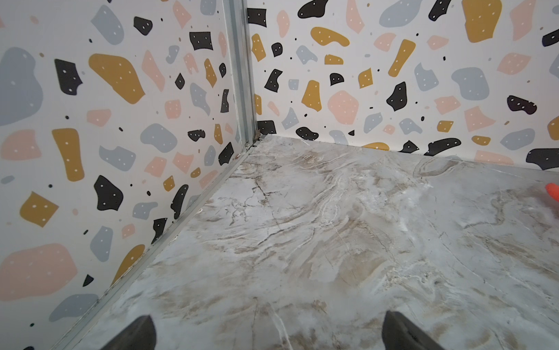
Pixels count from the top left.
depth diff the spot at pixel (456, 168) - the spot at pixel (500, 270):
0.149 m.
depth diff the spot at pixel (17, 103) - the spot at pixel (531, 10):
-0.146 m.
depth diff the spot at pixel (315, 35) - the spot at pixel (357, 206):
0.110 m.
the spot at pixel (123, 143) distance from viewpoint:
0.279 m.
